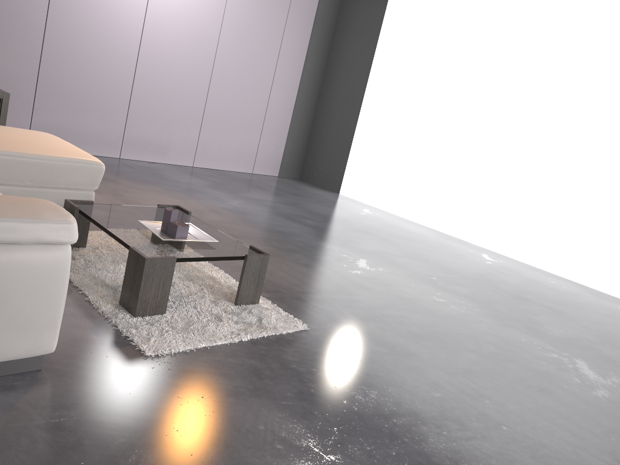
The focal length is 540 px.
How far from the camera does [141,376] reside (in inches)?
74.3

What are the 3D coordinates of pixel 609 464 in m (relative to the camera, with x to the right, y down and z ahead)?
(1.15, 1.00, 2.06)

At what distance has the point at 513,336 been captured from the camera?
10.9ft

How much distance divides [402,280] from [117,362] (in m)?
2.45

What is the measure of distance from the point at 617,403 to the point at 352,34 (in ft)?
20.4

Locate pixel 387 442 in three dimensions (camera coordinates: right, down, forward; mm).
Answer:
(267, 816, 1852)

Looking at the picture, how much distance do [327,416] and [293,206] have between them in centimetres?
404

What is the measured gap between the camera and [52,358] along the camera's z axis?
1.86 metres

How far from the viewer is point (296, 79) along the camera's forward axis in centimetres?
772

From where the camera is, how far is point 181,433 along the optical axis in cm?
163

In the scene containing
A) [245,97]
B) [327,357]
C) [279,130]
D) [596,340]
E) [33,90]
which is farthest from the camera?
[279,130]

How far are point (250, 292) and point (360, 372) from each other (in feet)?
2.35

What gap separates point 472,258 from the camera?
5.42 metres

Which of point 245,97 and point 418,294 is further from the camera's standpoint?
point 245,97

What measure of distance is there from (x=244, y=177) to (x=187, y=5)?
2.23 m

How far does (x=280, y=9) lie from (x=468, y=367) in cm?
579

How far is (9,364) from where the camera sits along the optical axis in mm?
1702

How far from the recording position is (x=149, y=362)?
199cm

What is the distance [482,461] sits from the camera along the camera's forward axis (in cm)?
188

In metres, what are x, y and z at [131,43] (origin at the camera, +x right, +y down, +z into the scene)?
(-1.98, -1.79, 5.93)

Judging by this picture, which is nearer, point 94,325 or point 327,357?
point 94,325

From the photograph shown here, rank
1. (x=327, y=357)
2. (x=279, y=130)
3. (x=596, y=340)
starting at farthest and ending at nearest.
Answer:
(x=279, y=130) → (x=596, y=340) → (x=327, y=357)

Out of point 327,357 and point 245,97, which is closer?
point 327,357
